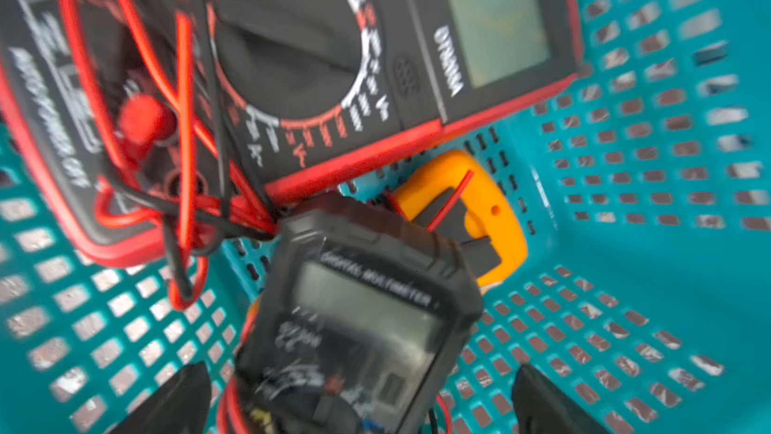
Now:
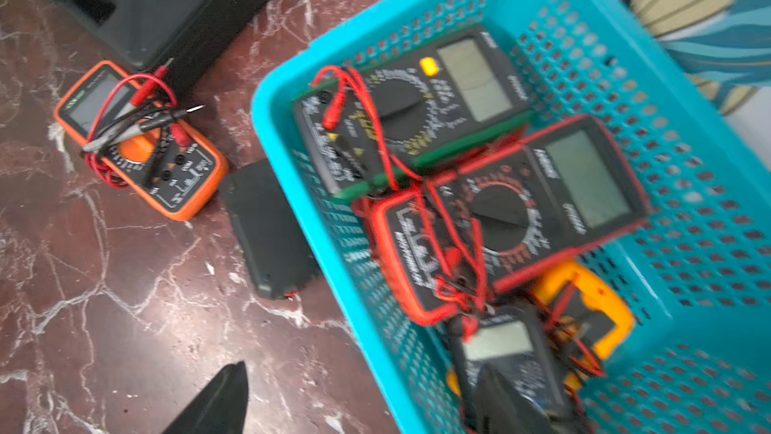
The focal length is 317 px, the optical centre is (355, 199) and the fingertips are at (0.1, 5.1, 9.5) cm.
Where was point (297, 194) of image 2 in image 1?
out of view
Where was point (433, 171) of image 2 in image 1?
out of view
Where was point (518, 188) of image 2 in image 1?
out of view
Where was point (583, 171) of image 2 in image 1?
out of view
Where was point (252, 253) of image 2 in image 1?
out of view
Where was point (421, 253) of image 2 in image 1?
[85, 110]
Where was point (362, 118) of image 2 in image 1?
out of view
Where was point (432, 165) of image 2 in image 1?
out of view
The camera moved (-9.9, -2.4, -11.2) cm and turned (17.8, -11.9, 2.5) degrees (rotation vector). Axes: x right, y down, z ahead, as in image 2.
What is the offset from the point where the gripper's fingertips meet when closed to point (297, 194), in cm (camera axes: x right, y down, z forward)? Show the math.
Same point in image 1: out of view, so can't triangulate
Depth by eye ≈ 21.5 cm
Right of the camera = (x - centre x) × depth / focal length = (297 - 355) × 21.5 / 317 = -3.9 cm
Down from the camera = (y - centre y) × depth / focal length = (194 - 199) × 21.5 / 317 = -0.3 cm
From the fingertips = (right, down, depth) - fingertips = (-3.9, -0.3, 21.5) - (0.1, 5.1, 9.5) = (-4.0, -5.4, 12.0) cm
Between the fingers? no
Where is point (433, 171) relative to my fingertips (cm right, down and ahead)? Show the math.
Same point in image 1: out of view, so can't triangulate
Depth by eye ≈ 23.3 cm
Right of the camera ≈ 5.7 cm
Down from the camera ≈ -1.9 cm
From the fingertips = (right, down, depth) - fingertips = (5.7, -1.9, 23.3) - (0.1, 5.1, 9.5) = (5.6, -7.0, 13.8) cm
Between the fingers? no
